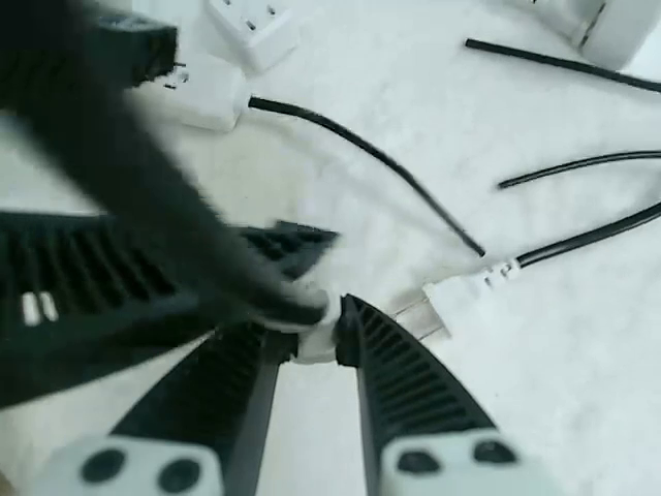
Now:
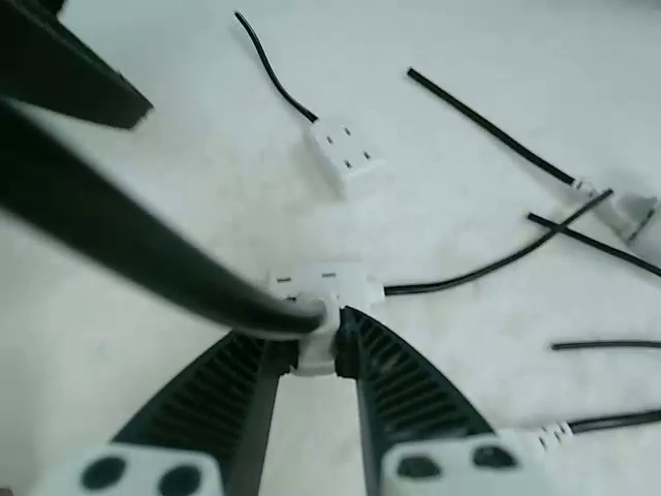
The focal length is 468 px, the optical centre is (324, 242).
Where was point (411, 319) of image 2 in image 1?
[350, 184]
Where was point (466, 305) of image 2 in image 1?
[405, 157]
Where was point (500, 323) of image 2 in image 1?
[442, 169]
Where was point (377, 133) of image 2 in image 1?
out of view
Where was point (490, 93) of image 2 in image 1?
out of view
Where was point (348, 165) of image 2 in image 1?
[252, 27]
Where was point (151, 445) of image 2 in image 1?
on the gripper
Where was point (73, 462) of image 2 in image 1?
on the gripper
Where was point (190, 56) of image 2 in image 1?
out of view
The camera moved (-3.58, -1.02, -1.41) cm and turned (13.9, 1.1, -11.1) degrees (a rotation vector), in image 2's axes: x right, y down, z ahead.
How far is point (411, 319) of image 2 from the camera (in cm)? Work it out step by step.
Same point in image 1: (350, 184)
Lens distortion: small
With the camera's turn undone = (350, 184) rotated by (-13.9, -1.1, 11.1) degrees = (341, 303)
Parallax in x = 341 - 411 = -70 px
Pixels from centre = 341 - 324 = 17 px
Depth = (focal length * move right - pixels from centre * move ahead) / parallax = (468 * (-3.58) - 17 * (-1.41)) / (-70) = (-1675.44 - (-23.97)) / (-70) = -1651.47 / (-70) = 23.6 cm
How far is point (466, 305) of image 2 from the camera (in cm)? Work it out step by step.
Same point in image 1: (405, 157)
Lens distortion: small
With the camera's turn undone = (405, 157) rotated by (-13.9, -1.1, 11.1) degrees = (399, 287)
Parallax in x = 399 - 466 = -67 px
Pixels from centre = 399 - 324 = 75 px
Depth = (focal length * move right - pixels from centre * move ahead) / parallax = (468 * (-3.58) - 75 * (-1.41)) / (-67) = (-1675.44 - (-105.75)) / (-67) = -1569.69 / (-67) = 23.4 cm
